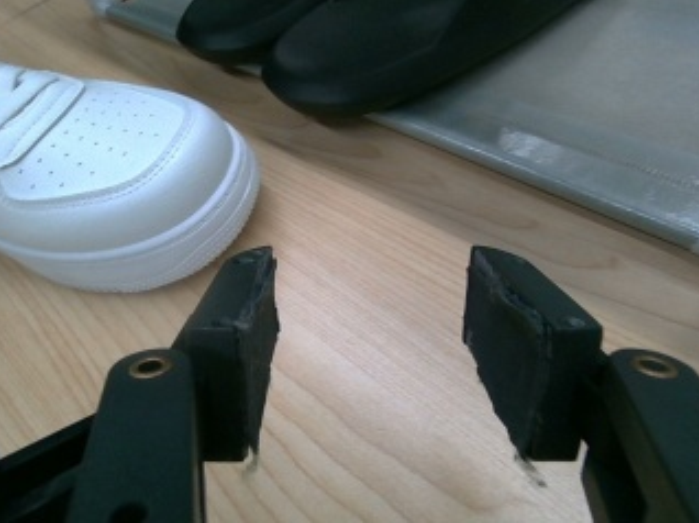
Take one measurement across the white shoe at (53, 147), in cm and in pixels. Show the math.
Physical size ≈ 8.5 cm
Edge pixels: (28, 267), (68, 78)
Size in pixels = √((68 − 28)² + (267 − 78)²) = 193 px
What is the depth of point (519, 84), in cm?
24.4
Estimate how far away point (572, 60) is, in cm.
24.8
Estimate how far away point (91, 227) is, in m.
0.19
